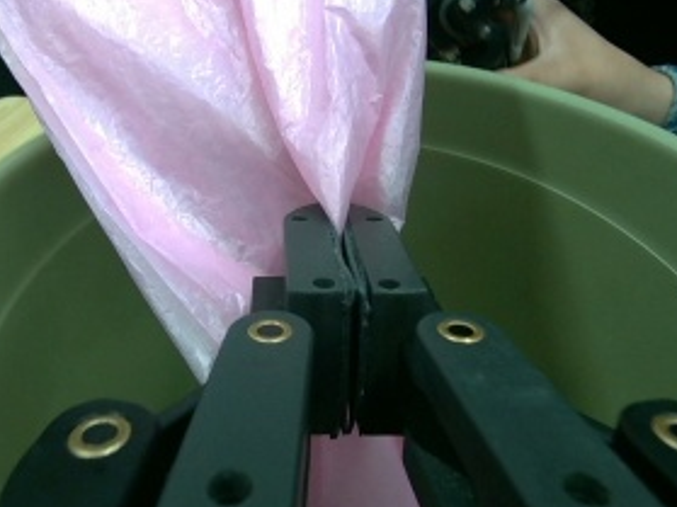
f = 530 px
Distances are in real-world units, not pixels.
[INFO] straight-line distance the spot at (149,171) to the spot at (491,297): 0.144 meters
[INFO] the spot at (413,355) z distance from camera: 0.076 meters
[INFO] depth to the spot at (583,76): 0.266 meters
